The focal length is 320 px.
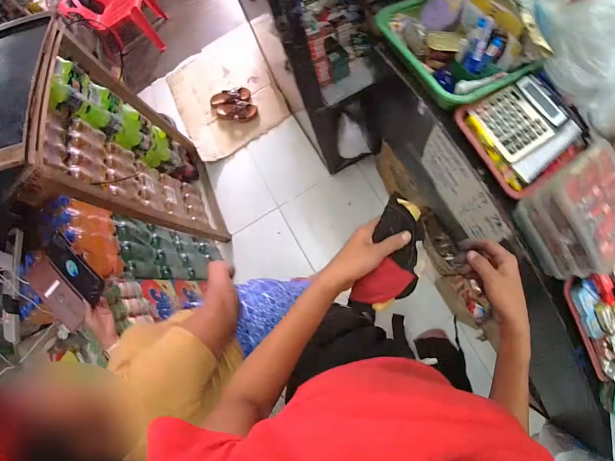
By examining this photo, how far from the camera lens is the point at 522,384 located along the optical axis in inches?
11.91

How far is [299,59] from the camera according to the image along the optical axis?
60.3 centimetres

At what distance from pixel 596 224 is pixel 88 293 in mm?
962

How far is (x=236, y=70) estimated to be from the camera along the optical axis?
61.06 inches

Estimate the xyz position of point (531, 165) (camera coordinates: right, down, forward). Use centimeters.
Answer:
(41.4, -11.4, 46.7)

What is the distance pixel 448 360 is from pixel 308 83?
0.690 m

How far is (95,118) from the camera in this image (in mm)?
779

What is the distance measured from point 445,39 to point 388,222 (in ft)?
1.462

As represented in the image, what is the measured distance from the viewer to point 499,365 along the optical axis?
333 millimetres

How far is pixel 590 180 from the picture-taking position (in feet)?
1.175

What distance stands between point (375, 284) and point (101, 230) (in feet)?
2.236

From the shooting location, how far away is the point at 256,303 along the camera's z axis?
2.177 feet

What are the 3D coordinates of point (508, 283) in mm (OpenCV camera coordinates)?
(246, 73, 329)

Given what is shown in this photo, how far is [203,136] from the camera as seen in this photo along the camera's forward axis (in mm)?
1490

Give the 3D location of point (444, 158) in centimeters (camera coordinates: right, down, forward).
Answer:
(31.4, -16.4, 66.2)

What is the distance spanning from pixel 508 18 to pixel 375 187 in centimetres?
98.2

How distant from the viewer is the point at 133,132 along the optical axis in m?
1.030
